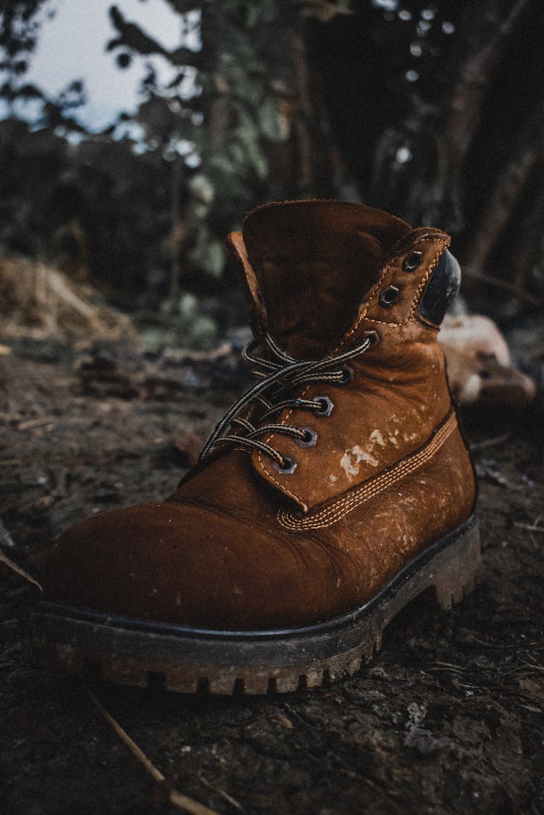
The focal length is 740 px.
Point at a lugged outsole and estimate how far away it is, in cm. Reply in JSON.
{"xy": [249, 648], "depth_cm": 28.4}
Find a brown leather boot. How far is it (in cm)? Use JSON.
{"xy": [290, 477], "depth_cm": 32.7}
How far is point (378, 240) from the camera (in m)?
0.360
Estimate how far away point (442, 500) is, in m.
0.369
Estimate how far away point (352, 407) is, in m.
0.355
